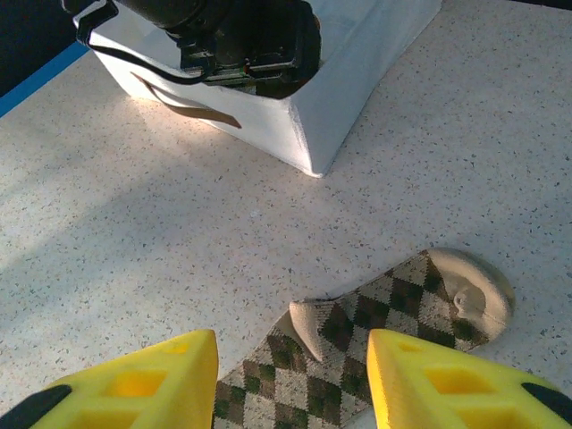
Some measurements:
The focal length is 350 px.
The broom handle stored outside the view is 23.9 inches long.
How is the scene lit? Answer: Soft, uneven light with shadows
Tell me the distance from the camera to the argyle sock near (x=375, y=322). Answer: About 10.5 in.
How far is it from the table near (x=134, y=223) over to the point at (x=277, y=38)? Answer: About 9.6 in.
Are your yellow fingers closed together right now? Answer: No, there is a gap between them.
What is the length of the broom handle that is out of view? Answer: The broom handle is 23.9 inches long.
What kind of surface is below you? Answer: A pale, speckled surface
